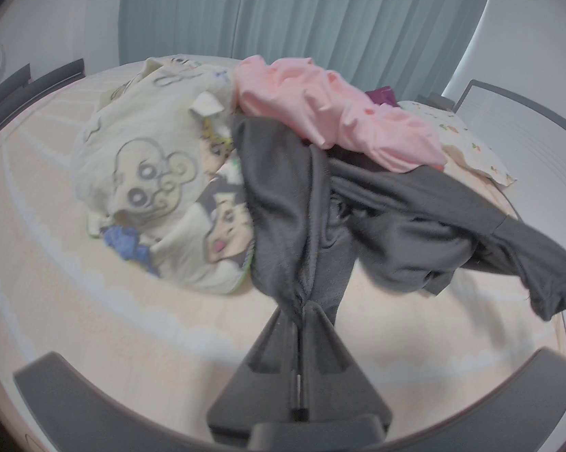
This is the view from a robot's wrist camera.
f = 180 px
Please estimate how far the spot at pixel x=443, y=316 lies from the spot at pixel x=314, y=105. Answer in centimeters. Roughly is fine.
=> Somewhere around 21 cm.
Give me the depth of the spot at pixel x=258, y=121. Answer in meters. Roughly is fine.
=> 0.10 m or so.
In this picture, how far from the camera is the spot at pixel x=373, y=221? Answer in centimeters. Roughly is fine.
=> Close to 11 cm.
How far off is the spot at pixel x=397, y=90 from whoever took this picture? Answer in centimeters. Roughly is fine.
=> That's 98 cm.
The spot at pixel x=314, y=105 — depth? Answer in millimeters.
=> 123 mm from the camera.
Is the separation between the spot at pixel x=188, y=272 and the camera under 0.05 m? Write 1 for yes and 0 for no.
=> 0
